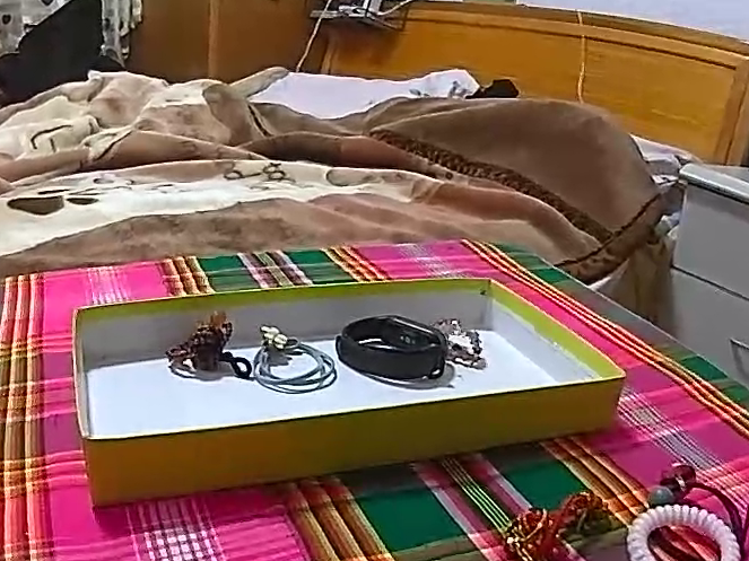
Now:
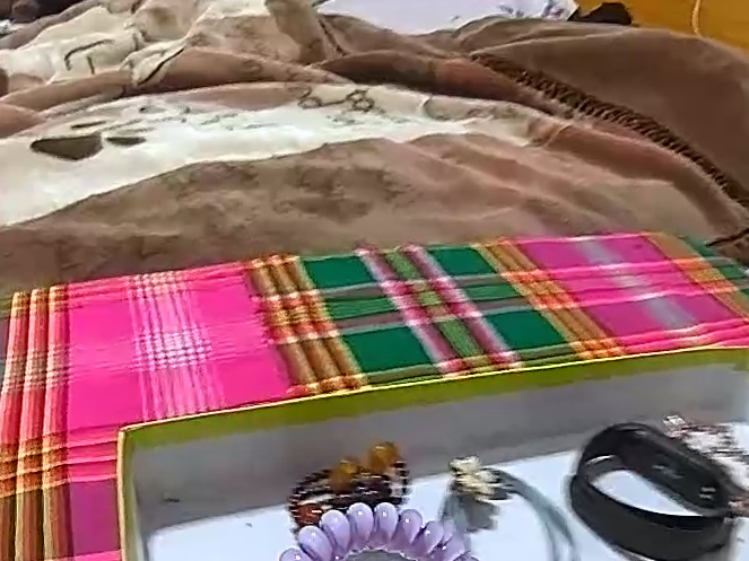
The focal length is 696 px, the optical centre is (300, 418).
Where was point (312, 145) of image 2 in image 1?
[228, 203]
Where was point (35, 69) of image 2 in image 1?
[6, 148]
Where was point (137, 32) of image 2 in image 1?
[92, 118]
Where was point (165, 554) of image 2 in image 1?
[97, 378]
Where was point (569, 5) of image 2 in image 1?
[472, 85]
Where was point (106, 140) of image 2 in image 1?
[67, 200]
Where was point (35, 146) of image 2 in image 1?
[10, 203]
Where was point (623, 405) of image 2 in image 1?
[389, 313]
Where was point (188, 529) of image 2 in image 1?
[111, 368]
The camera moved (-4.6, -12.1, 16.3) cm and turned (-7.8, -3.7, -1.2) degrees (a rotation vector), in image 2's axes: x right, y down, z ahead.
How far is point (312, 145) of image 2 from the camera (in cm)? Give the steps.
Same point in image 1: (228, 203)
Lens distortion: too large to triangulate
Estimated depth ≈ 70.6 cm
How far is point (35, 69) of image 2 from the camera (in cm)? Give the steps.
Same point in image 1: (6, 148)
Lens distortion: too large to triangulate
Estimated depth ≈ 99.7 cm
